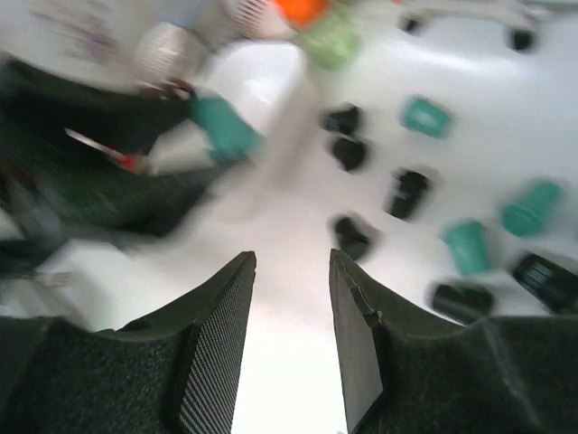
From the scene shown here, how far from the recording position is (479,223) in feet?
0.957

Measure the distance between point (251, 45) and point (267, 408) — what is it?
441 mm

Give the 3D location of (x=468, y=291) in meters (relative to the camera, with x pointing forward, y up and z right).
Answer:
(0.273, -0.056, 0.137)

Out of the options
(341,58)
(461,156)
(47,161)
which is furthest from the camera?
(341,58)

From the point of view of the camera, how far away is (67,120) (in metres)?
0.192

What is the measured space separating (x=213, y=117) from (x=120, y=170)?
6.6cm

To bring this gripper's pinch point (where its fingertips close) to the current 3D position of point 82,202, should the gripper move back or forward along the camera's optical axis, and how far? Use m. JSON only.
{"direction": "forward", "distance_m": 0.019}

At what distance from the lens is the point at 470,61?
0.383 meters

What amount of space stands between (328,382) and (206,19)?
540mm

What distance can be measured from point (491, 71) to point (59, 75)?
1.266ft

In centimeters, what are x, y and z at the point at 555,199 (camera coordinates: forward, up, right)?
(27.8, 1.6, 20.9)

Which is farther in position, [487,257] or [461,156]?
[461,156]

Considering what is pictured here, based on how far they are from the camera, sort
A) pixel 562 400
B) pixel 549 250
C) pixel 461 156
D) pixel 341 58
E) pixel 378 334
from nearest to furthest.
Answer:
pixel 562 400 < pixel 378 334 < pixel 549 250 < pixel 461 156 < pixel 341 58

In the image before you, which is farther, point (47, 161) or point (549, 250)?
point (549, 250)

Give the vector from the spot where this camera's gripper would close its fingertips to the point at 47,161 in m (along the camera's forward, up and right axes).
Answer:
(0.020, 0.046, -0.112)

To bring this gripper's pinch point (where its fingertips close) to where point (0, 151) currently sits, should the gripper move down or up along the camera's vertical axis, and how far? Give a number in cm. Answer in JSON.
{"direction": "up", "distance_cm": 4.8}

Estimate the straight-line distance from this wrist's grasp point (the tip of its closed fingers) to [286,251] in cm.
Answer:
24.9

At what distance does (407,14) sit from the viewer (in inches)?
16.60

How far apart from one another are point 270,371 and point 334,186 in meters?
0.206

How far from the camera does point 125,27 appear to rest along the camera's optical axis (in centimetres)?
68.7

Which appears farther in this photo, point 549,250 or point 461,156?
point 461,156

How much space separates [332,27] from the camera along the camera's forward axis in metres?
0.450

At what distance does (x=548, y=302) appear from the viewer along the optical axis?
249 millimetres

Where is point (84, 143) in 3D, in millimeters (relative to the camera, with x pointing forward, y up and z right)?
(202, 44, -119)

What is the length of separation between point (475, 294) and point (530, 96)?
20.8 cm

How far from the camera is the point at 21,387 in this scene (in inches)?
1.21

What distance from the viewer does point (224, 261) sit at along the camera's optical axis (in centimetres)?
43.3
